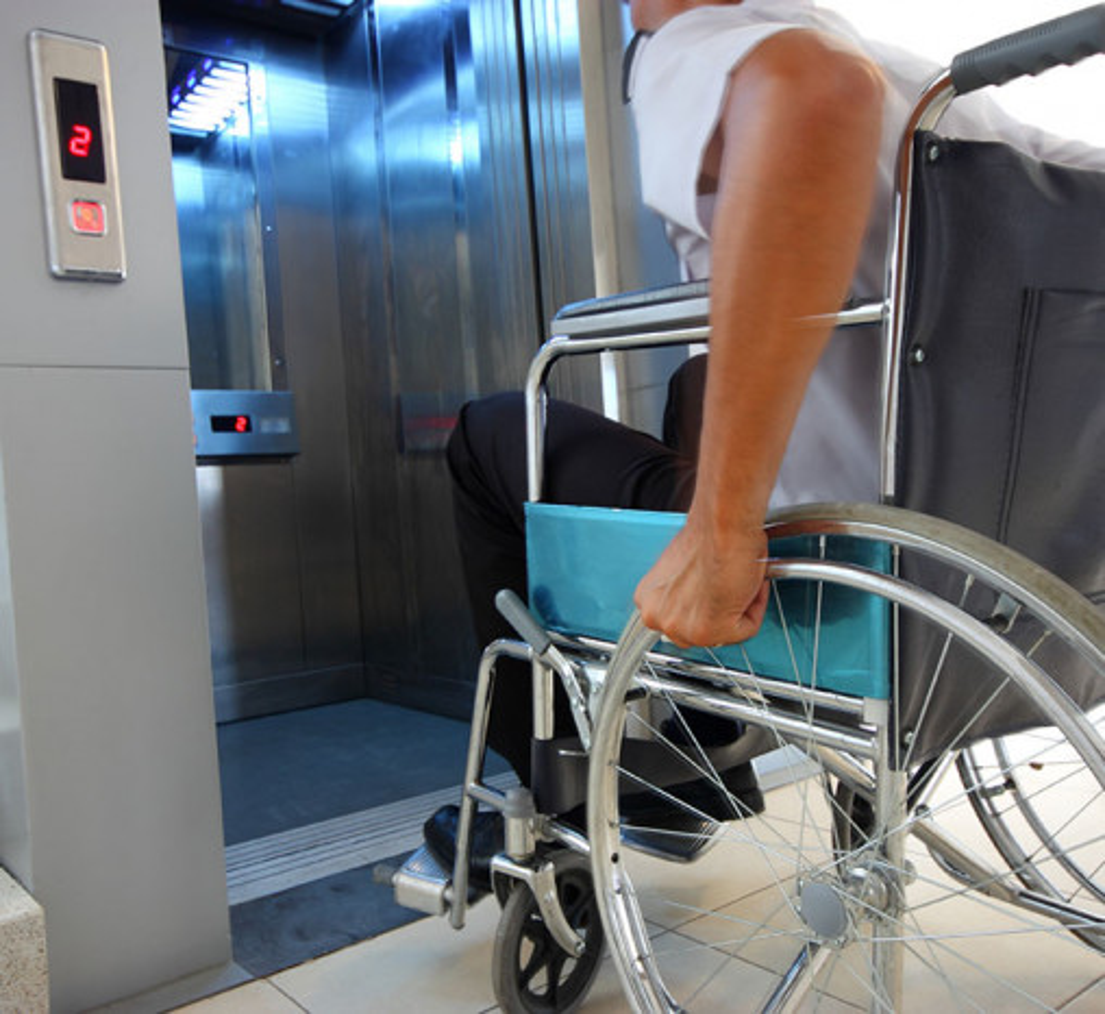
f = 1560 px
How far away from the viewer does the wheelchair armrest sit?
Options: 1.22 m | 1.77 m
1.77 m
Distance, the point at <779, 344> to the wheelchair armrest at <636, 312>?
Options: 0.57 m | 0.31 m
0.31 m
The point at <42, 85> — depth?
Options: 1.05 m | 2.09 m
2.09 m
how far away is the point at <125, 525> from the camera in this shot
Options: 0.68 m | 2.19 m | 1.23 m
2.19 m
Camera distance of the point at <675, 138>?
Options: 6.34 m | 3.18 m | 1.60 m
1.60 m
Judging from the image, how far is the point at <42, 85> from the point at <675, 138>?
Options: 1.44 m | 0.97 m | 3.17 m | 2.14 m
0.97 m
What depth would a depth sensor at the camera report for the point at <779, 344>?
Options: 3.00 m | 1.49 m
1.49 m
